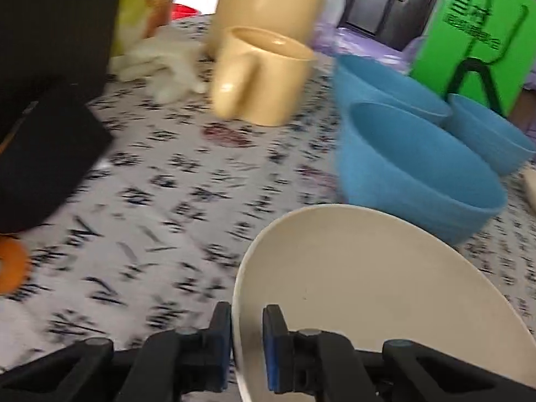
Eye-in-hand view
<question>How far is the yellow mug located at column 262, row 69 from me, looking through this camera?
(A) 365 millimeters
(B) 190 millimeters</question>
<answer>A</answer>
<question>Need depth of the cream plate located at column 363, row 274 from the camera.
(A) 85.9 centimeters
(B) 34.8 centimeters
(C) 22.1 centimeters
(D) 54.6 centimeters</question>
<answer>C</answer>
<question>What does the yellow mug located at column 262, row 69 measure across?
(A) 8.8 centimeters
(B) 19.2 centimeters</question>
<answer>A</answer>
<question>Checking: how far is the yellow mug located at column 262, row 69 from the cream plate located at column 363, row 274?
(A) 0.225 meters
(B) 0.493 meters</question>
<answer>A</answer>
